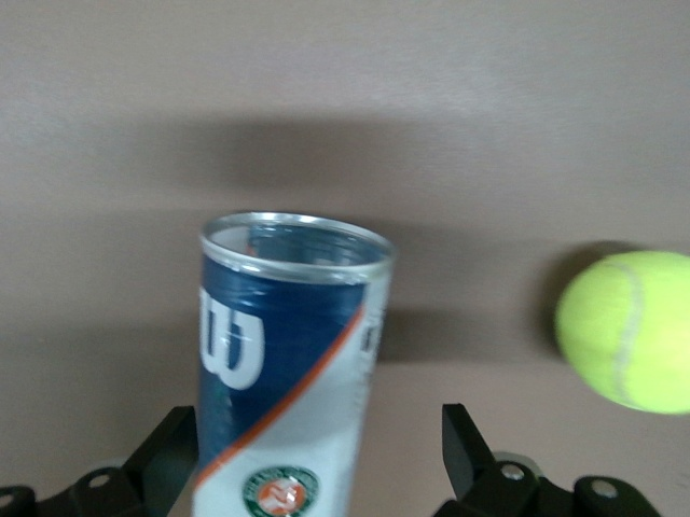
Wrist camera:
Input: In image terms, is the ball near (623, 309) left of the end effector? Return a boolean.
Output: False
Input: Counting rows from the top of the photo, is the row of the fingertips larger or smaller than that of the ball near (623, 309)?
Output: Larger
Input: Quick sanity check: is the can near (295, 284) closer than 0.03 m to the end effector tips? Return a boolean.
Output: False
